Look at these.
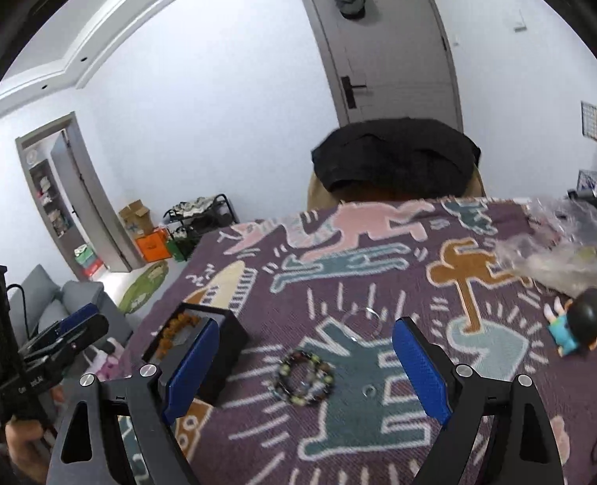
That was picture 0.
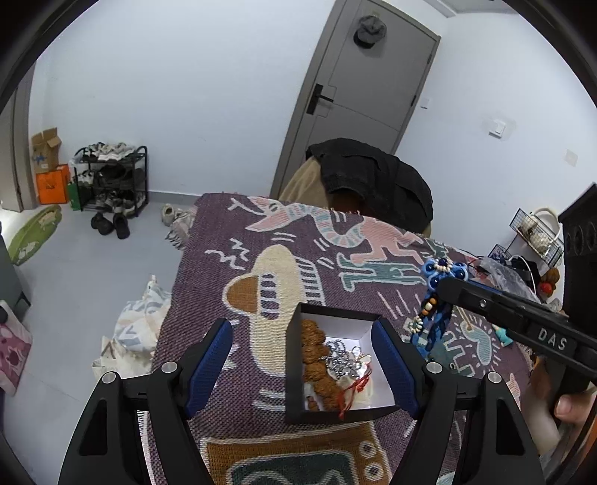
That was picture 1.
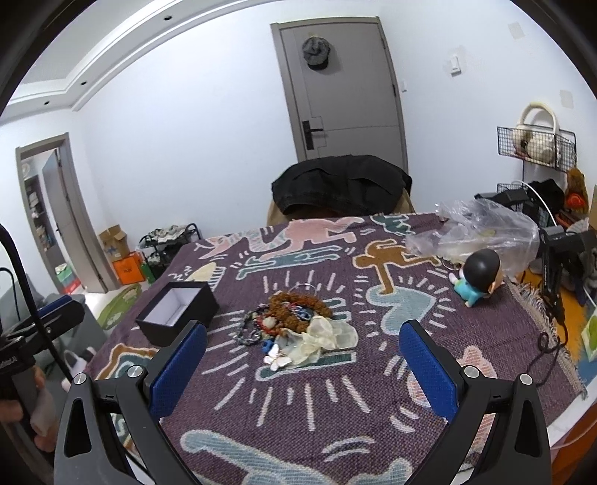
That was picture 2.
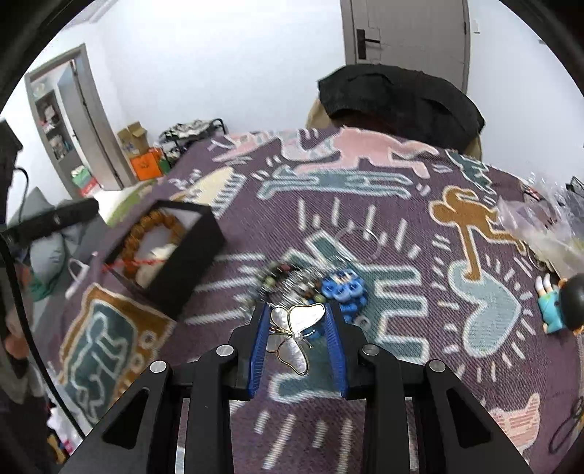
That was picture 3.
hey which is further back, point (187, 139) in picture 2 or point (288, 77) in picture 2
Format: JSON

{"answer": "point (187, 139) in picture 2"}

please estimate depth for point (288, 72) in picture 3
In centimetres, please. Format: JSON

{"answer_cm": 120.8}

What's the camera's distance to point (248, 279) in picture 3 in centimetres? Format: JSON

{"answer_cm": 22.8}

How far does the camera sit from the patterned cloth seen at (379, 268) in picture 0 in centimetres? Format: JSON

{"answer_cm": 35.9}

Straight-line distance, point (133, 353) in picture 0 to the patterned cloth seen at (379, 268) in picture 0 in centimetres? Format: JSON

{"answer_cm": 44.4}

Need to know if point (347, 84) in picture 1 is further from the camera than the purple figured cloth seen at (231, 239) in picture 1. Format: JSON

{"answer": true}

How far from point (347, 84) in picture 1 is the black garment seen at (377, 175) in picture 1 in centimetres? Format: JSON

{"answer_cm": 109.2}

